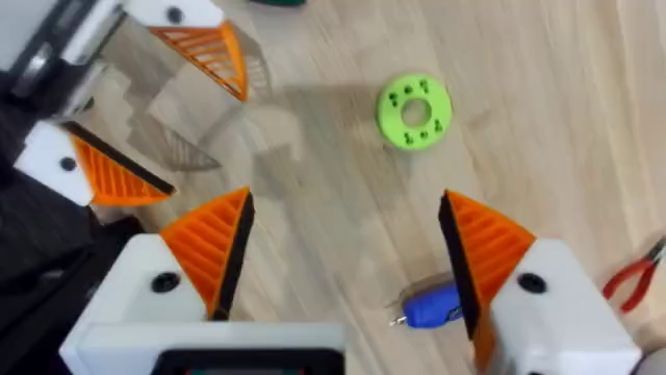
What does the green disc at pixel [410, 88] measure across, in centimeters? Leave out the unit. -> 8.9
